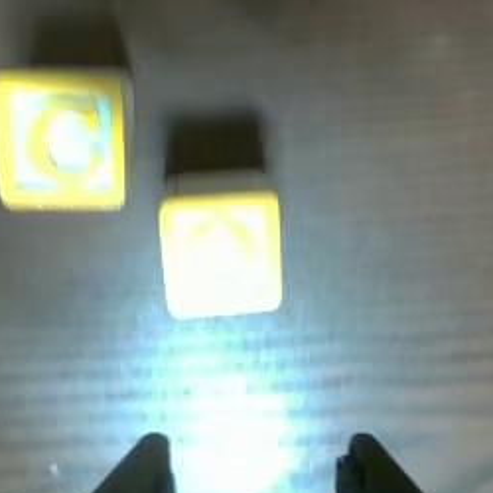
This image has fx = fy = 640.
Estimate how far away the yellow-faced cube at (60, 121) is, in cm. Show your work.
Physical size ≈ 3.2 cm
Opposite edges: (60, 71), (60, 208)
Apparent size = 208 − 71 = 137 px
Distance = focal length × physical size ÷ apparent size = 640 × 3.2 ÷ 137 = 14.9 cm
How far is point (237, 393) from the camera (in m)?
0.207
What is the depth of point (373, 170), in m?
0.189
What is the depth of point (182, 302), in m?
0.164
